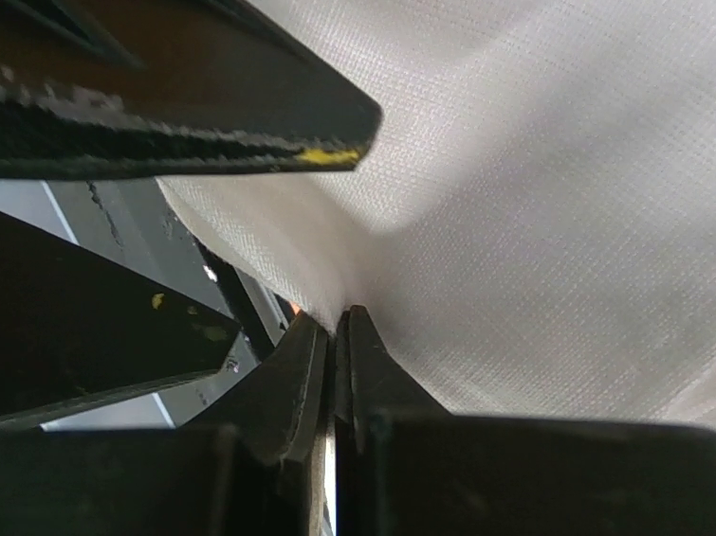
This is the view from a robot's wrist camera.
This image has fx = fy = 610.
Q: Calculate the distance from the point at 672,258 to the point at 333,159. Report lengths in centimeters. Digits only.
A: 7.1
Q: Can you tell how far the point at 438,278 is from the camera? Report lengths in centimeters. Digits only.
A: 13.6
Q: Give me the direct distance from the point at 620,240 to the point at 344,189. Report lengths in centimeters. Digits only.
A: 5.6
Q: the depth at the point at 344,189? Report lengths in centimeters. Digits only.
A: 13.3
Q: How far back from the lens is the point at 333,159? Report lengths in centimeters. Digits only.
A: 8.1
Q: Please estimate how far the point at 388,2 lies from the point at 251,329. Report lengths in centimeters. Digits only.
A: 14.7
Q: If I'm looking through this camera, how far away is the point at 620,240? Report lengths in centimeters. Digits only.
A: 11.8
